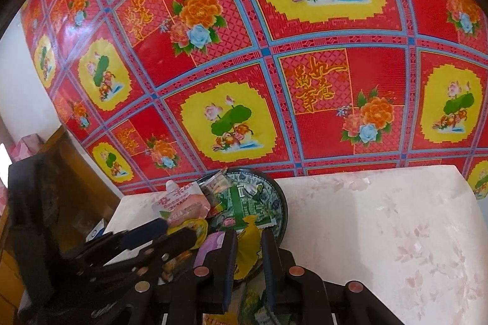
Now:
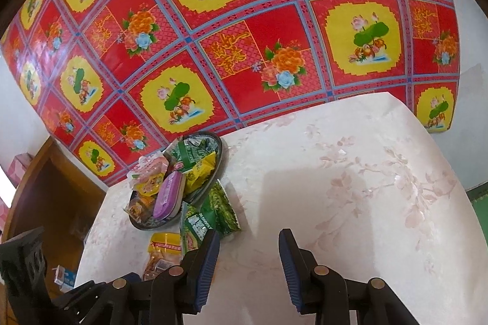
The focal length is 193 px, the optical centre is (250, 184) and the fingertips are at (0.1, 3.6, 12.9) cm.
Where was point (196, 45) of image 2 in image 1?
[275, 62]
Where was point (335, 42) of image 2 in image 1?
[428, 104]
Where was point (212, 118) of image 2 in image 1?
[269, 156]
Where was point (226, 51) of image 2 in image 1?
[312, 81]
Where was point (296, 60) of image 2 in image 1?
[386, 114]
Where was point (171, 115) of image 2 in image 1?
[217, 141]
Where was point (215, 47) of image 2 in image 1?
[300, 72]
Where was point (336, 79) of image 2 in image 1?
[414, 143]
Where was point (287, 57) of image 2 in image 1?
[378, 109]
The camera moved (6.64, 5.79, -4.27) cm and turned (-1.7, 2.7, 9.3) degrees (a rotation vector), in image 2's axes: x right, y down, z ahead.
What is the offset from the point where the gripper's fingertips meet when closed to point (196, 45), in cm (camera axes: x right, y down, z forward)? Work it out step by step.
In image 1: (275, 62)
Lens distortion: too large to triangulate
Estimated depth ~ 19.6 cm
Right of the camera ~ -6.9 cm
Down from the camera ~ -17.9 cm
Offset = (right, down, depth) - fingertips = (-6.9, -17.9, 19.6) - (0.1, 3.6, 12.9) = (-7.0, -21.5, 6.7) cm
Between the fingers? no
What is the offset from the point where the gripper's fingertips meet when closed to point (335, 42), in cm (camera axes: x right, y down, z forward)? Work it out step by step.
In image 1: (428, 104)
Lens distortion: too large to triangulate
Estimated depth ~ 17.9 cm
Right of the camera ~ 10.8 cm
Down from the camera ~ -18.0 cm
Offset = (right, down, depth) - fingertips = (10.8, -18.0, 17.9) - (0.1, 3.6, 12.9) = (10.7, -21.6, 5.0) cm
Between the fingers? no
